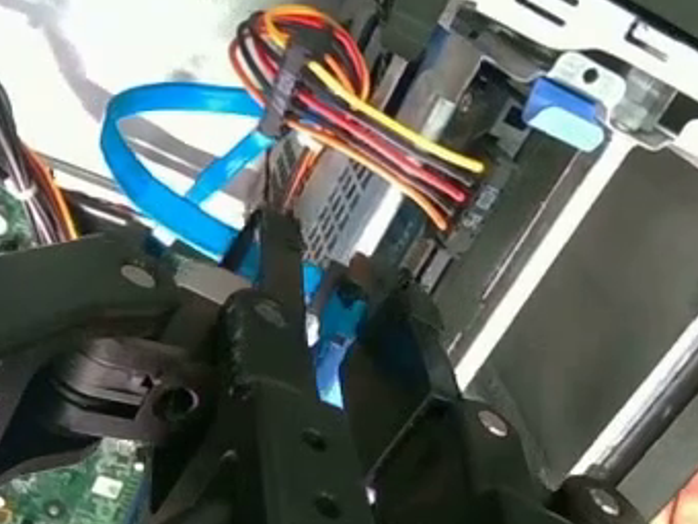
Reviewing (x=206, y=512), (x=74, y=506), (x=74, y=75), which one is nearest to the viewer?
(x=206, y=512)

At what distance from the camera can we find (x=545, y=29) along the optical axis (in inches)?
6.39

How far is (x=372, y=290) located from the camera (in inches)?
6.24

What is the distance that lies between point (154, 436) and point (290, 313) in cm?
2.7

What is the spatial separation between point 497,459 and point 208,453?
0.136 ft

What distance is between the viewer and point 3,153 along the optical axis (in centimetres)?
24.5

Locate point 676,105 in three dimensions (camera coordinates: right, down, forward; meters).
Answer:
(0.070, -0.033, 0.185)

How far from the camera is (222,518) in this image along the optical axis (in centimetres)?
8.1

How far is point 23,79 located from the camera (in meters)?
0.311

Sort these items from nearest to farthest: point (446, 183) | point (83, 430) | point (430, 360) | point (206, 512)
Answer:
point (206, 512)
point (83, 430)
point (430, 360)
point (446, 183)

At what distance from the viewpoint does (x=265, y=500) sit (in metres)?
0.076

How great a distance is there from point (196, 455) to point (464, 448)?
38mm

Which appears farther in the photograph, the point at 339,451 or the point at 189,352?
the point at 189,352

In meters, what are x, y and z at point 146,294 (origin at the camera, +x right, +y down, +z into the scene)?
(-0.027, 0.004, 0.109)

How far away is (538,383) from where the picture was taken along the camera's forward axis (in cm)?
28.4

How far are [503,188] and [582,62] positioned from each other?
1.26 inches

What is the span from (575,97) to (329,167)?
0.090 m

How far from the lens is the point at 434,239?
197 mm

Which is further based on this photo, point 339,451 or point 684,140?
point 684,140

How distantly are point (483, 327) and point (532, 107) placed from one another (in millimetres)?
58

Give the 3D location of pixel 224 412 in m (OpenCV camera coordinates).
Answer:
(-0.015, 0.018, 0.099)

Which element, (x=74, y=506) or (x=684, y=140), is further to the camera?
(x=74, y=506)

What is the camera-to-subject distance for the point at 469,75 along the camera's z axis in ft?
0.620
